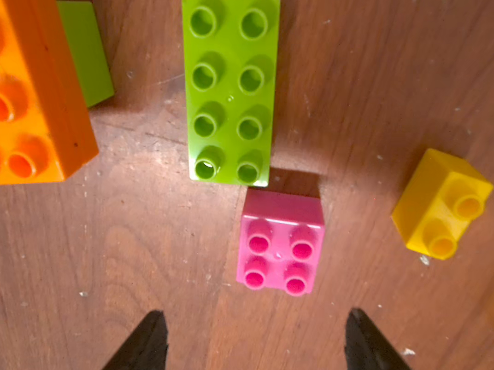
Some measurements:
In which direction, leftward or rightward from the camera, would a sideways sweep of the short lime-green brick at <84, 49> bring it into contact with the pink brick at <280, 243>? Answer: rightward
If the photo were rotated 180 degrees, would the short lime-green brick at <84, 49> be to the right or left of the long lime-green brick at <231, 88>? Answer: right
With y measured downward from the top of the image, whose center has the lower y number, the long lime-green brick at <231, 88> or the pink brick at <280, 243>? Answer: the long lime-green brick
